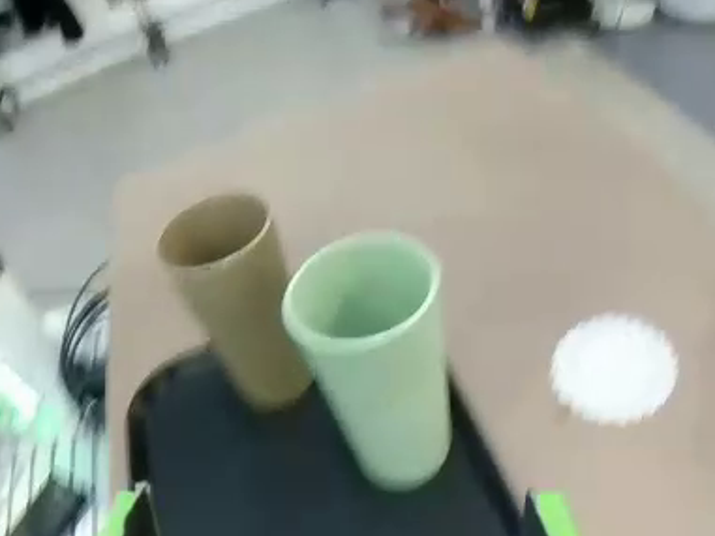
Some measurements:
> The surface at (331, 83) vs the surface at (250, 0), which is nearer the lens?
the surface at (331, 83)
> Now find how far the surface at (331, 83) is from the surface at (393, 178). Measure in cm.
240 centimeters
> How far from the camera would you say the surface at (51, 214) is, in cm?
278 centimeters
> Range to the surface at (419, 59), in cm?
300 centimeters
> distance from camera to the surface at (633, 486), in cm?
41 centimeters
